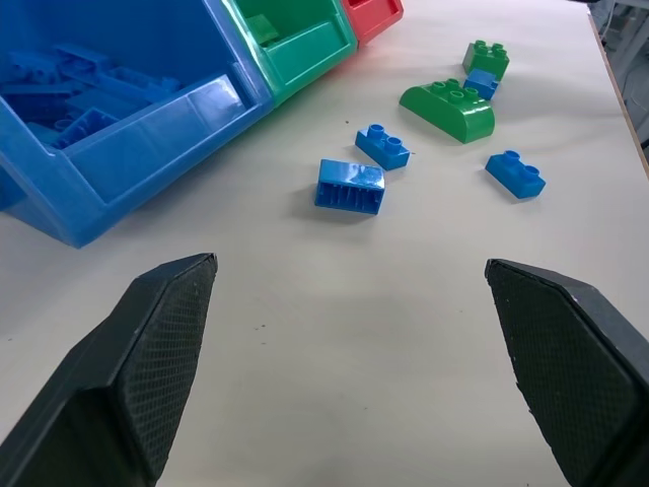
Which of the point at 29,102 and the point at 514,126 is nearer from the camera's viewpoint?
the point at 29,102

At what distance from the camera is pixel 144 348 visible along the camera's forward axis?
0.206ft

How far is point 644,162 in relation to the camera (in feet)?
0.918

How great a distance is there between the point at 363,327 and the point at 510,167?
5.93 inches

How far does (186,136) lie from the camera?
6.63 inches

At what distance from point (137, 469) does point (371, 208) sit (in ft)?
0.520

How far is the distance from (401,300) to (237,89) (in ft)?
0.420

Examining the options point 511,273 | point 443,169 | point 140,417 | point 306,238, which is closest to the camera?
point 140,417

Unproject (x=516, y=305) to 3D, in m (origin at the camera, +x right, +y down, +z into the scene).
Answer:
(0.043, 0.014, 0.088)

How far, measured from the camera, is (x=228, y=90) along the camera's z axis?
191mm

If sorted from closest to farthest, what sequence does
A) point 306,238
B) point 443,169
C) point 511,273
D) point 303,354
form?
point 511,273
point 303,354
point 306,238
point 443,169

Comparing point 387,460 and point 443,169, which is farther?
point 443,169

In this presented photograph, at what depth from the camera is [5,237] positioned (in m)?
0.163

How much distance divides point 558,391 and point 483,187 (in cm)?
18.3

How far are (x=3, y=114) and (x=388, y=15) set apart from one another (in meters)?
0.332

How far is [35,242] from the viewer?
163mm

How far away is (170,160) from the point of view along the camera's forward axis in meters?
0.162

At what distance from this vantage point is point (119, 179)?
0.146 meters

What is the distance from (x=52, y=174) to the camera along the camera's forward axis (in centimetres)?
13.1

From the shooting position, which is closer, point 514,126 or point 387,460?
point 387,460

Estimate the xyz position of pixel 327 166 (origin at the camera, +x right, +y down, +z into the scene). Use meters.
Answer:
(0.002, -0.039, 0.199)

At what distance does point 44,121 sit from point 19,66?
3.8cm

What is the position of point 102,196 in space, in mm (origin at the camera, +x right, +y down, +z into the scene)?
(-79, -17, 141)
